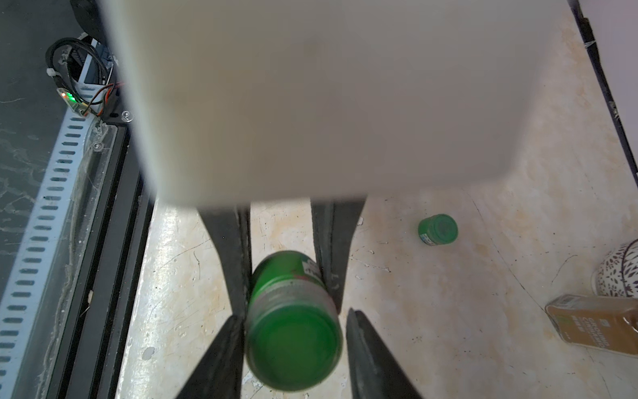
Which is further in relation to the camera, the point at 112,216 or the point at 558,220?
the point at 558,220

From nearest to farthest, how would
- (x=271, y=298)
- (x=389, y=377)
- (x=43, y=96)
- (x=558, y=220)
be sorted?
(x=389, y=377)
(x=271, y=298)
(x=43, y=96)
(x=558, y=220)

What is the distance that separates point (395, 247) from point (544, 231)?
0.221m

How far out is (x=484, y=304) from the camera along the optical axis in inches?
14.59

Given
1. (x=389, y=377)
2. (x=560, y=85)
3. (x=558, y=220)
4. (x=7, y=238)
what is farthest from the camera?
(x=560, y=85)

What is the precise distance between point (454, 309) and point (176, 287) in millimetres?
333

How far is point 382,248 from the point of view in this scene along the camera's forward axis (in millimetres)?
362

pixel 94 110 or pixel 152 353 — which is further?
pixel 94 110

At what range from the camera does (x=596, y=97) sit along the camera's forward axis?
50.2cm

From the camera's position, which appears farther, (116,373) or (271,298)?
(116,373)

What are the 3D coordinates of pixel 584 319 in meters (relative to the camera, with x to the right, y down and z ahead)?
(0.290, 0.121, 0.342)

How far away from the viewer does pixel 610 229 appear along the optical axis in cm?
43.6

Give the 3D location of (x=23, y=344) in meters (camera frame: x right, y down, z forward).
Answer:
(-0.302, 0.138, 0.262)

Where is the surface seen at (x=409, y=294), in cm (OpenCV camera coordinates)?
(10.9, 10.7, 35.5)

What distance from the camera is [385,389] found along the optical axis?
0.069 m

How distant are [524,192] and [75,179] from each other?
1.986 feet

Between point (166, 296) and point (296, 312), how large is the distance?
27.4 cm

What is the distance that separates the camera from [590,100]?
49.8 centimetres

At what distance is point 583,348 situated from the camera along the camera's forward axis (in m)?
0.382

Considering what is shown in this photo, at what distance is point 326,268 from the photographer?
0.107m

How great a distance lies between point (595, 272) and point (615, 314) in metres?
0.120

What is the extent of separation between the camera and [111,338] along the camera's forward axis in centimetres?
28.5

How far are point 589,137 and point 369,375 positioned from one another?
1.949 ft
